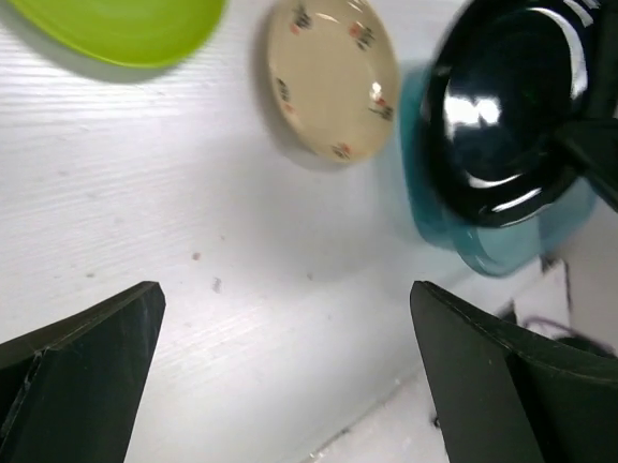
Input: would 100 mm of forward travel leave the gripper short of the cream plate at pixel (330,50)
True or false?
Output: true
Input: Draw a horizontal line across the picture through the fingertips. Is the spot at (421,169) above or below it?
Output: The spot at (421,169) appears above the fingertips in the picture.
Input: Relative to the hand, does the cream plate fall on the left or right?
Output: To bring the tool in line with the cream plate, nudge it right.
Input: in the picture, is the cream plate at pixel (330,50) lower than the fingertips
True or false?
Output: False.
